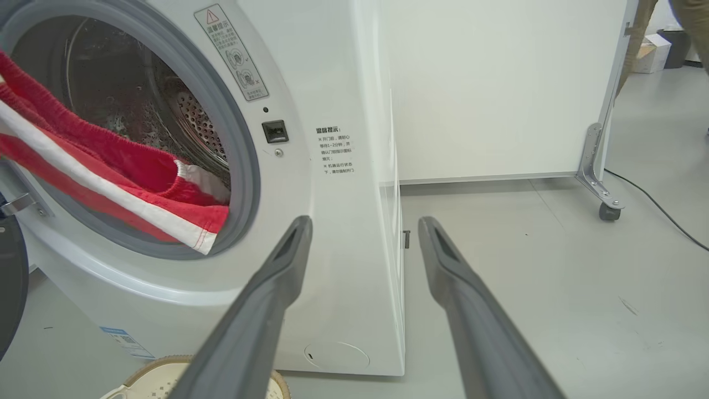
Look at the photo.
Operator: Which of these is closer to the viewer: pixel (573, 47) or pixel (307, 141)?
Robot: pixel (307, 141)
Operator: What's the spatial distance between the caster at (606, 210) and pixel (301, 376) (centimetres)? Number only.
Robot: 83.1
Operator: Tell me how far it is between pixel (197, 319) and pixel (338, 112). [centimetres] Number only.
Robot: 37.7
